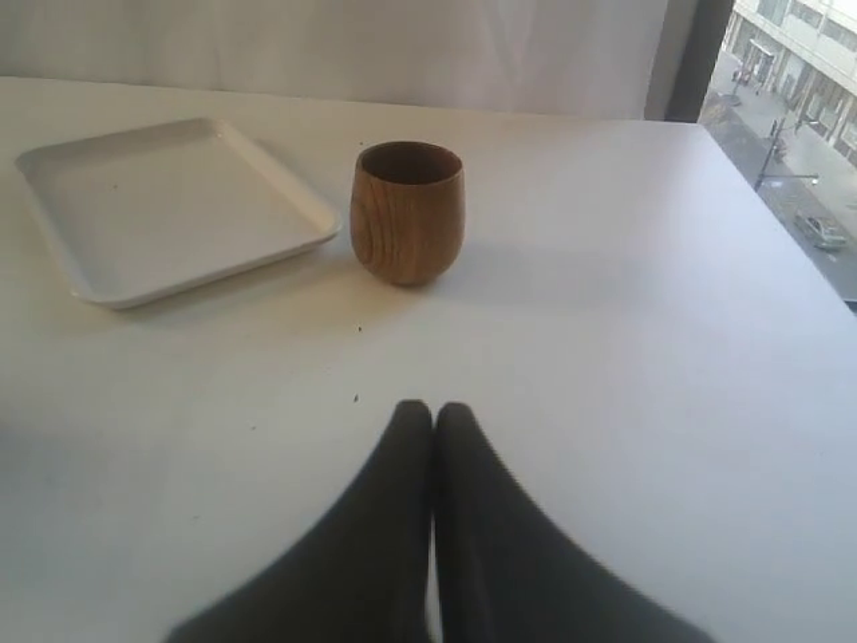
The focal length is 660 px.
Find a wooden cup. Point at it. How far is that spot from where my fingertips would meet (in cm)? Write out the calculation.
Where the fingertips would meet: at (435, 479), depth ~ 12.0 cm
Wooden cup: at (409, 213), depth ~ 39.5 cm
Ahead = object depth - fingertip depth = 39.5 - 12.0 = 27.5 cm
Right of the fingertips ~ -1.2 cm
Down from the fingertips ~ -8.2 cm
Distance = sqrt(ahead**2 + right**2 + down**2) = sqrt(27.5**2 + (-1.2)**2 + (-8.2)**2) = 28.7 cm
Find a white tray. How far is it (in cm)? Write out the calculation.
Location: (162, 206)
Opposite edges: (45, 239), (284, 165)
Span in the image = sqrt((284 - 45)**2 + (239 - 165)**2) = 250 px
True span ~ 18.1 cm
Depth = focal length * true span / span in the image = 660 * 18.1 / 250 = 47.8 cm
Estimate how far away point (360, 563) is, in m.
0.07
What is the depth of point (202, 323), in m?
0.40
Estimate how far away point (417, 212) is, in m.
0.40
